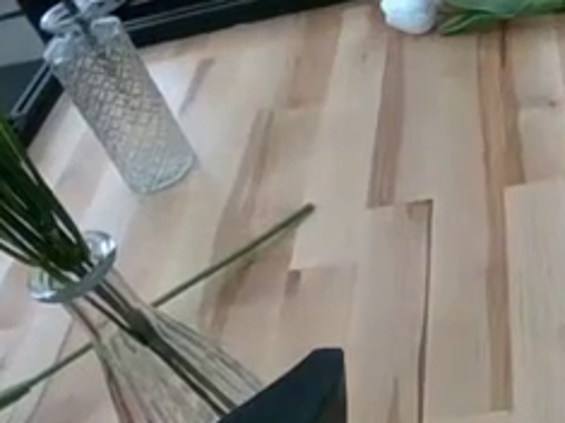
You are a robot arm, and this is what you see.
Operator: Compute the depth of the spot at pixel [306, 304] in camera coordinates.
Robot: I'd say 44.6 centimetres.
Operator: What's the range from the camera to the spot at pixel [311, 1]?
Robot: Around 71.1 centimetres.
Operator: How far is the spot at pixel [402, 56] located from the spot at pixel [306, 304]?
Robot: Close to 24.7 centimetres.
